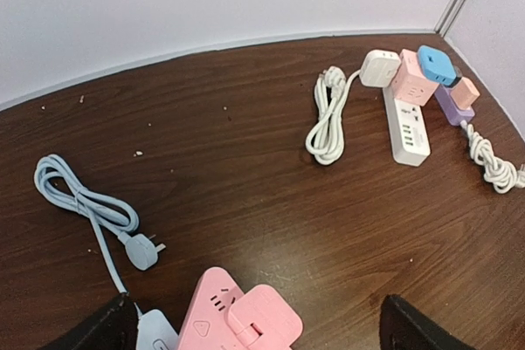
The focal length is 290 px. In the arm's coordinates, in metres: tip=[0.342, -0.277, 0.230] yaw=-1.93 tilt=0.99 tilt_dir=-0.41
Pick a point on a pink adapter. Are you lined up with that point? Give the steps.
Pink adapter: pixel (231, 325)
Where the gripper would land if it went straight down: (241, 322)
Gap right in the picture ≈ -0.008 m
Gap up in the picture ≈ -0.004 m
Picture right, in the arm's axes = (cos(yaw), sin(yaw)) = (cos(-1.93), sin(-1.93)) = (-0.352, -0.936)
Picture up, in the arm's axes = (-sin(yaw), cos(yaw)) = (0.936, -0.352)
Move = gap right × picture right + gap up × picture up = -0.008 × (-0.352, -0.936) + (-0.004) × (0.936, -0.352) = (-0.001, 0.009) m
Goal = tip + move = (0.342, -0.277) + (-0.001, 0.009) = (0.341, -0.268) m
Distance to move = √((-0.001)² + 0.009²) = 0.009 m
Lined up (within 0.02 m)? 0.009 < 0.02, so yes
